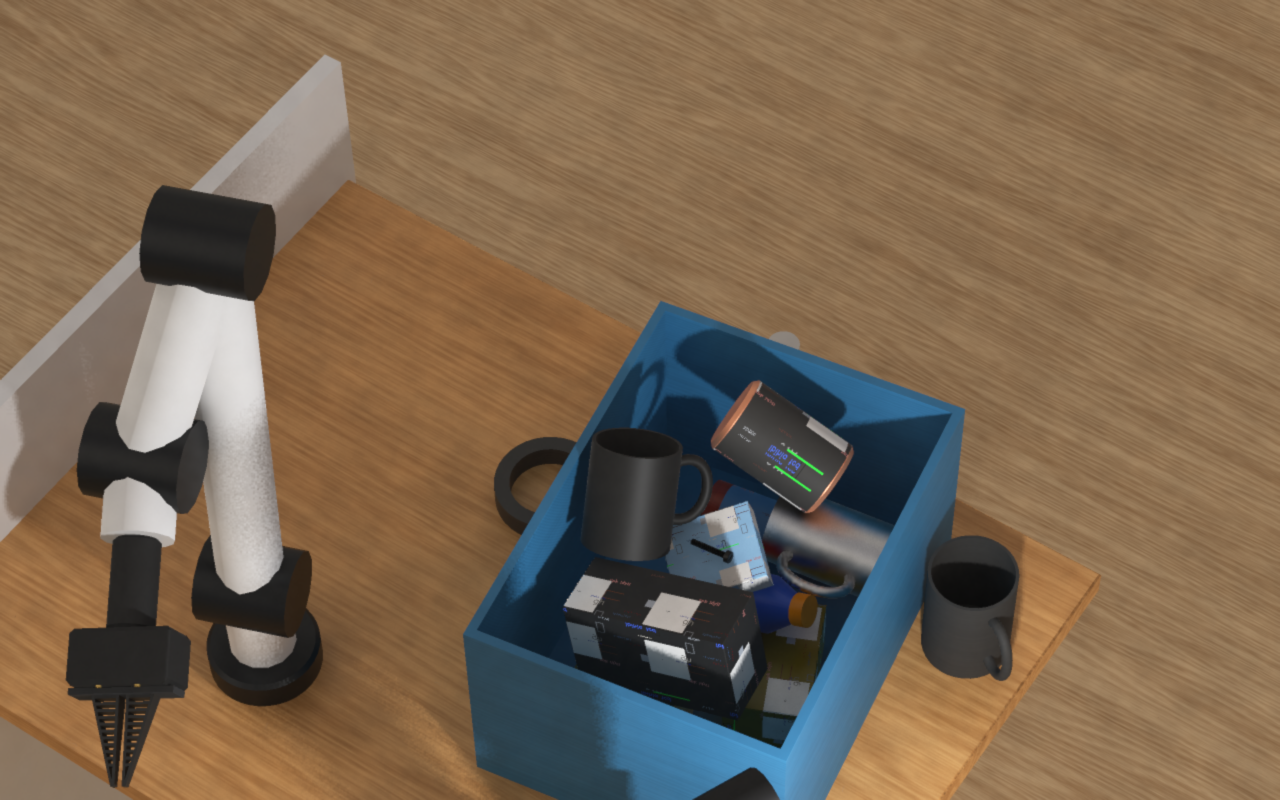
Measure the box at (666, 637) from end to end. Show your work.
Real size ~ 18.2 cm
Endpoints: (564, 612), (765, 661)
Size in the image = sqrt((765 - 564)**2 + (661 - 612)**2) = 207 px
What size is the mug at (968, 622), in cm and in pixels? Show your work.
Real size ~ 13.5 cm
Endpoints: (964, 678), (975, 535)
Size in the image = sqrt((975 - 964)**2 + (678 - 535)**2) = 143 px
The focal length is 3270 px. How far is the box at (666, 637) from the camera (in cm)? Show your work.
Distance = focal length * real size / size in the image = 3270 * 18.2 / 207 = 287.5 cm
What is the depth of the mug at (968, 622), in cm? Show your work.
Distance = focal length * real size / size in the image = 3270 * 13.5 / 143 = 308.7 cm
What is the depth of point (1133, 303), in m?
4.432
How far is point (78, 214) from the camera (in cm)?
455.4
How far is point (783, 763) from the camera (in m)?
2.711
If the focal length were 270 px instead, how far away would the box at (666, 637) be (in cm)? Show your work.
Distance = focal length * real size / size in the image = 270 * 18.2 / 207 = 23.7 cm
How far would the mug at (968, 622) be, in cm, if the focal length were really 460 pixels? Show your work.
Distance = focal length * real size / size in the image = 460 * 13.5 / 143 = 43.4 cm
